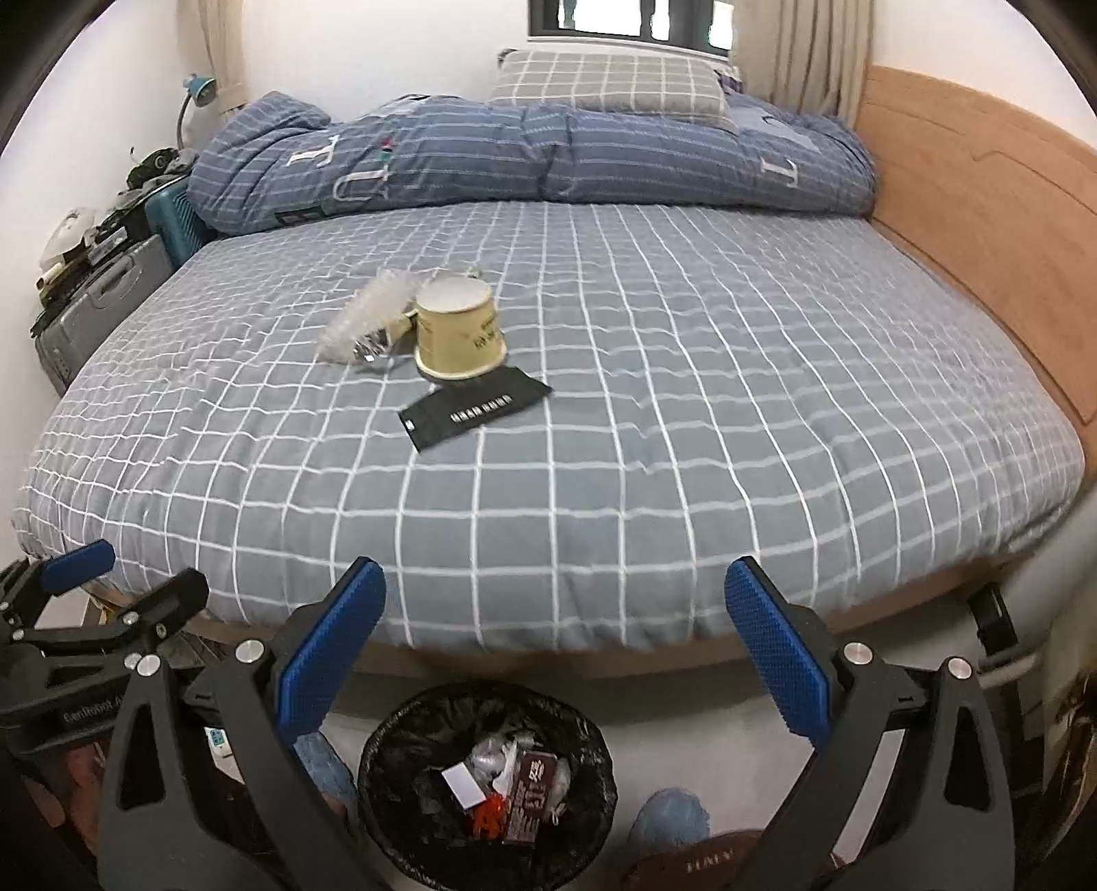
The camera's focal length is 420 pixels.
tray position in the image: not found
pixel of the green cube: not in frame
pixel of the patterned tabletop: not in the image
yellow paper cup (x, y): <460, 336>
